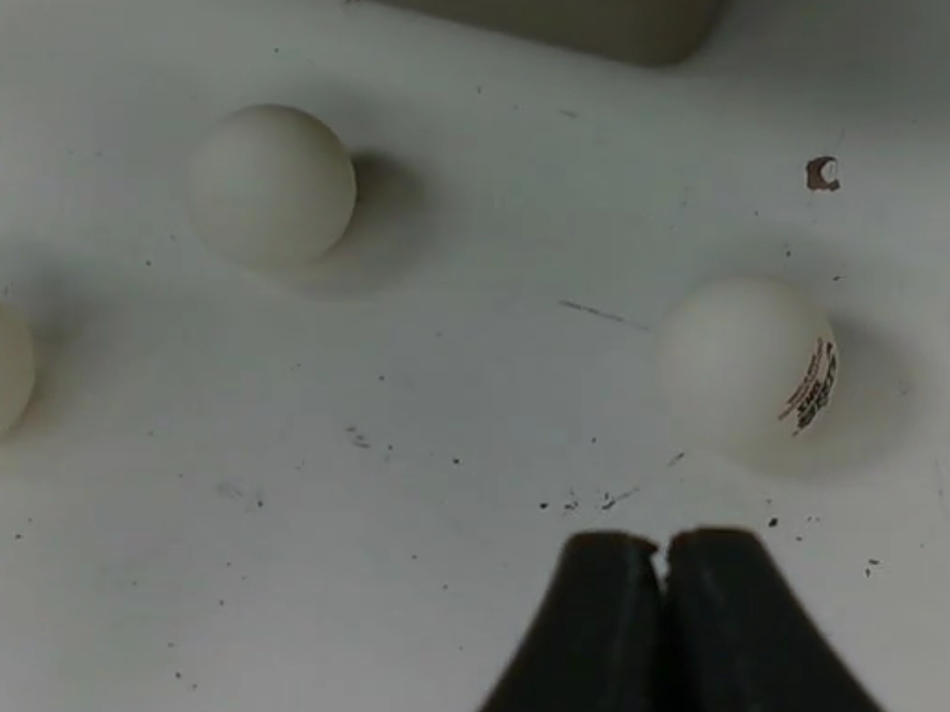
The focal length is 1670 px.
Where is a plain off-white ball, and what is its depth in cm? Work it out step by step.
Pixel: (275, 190)
Edges: (189, 187), (356, 187)
Size in the image = 356 - 189 = 167 px
Real size ≈ 3.8 cm
Depth = focal length × real size / size in the image = 1670 × 3.8 / 167 = 38.0 cm
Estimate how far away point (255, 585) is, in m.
0.373
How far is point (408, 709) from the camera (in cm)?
35.5
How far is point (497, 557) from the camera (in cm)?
36.9
